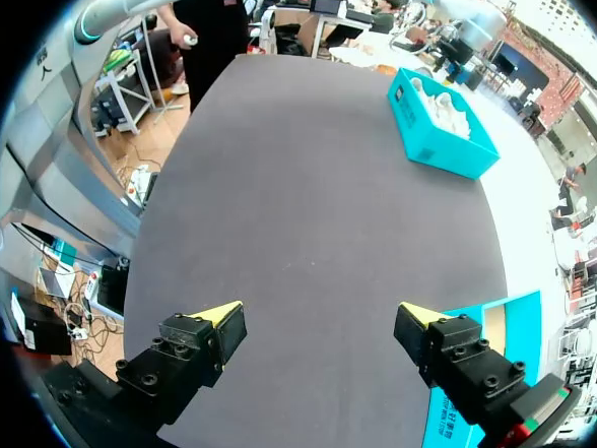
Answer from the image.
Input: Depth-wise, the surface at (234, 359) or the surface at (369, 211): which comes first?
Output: The surface at (234, 359)
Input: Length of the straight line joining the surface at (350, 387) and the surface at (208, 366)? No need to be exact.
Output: 35 centimetres
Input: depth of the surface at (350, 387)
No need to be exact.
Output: 29 centimetres
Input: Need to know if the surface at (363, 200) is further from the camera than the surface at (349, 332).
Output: Yes
